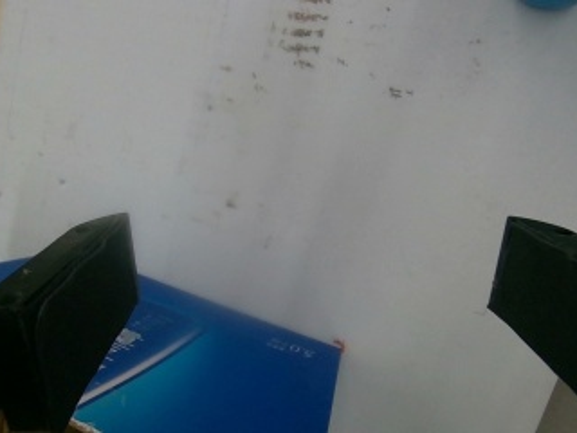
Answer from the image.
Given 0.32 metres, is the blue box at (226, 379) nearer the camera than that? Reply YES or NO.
YES

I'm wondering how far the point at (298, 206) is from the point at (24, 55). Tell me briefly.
Best guess: 0.271 metres.

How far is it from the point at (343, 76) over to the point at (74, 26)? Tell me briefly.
approx 0.225 metres

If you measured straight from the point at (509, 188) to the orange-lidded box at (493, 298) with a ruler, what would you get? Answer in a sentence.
I can't see the orange-lidded box here.

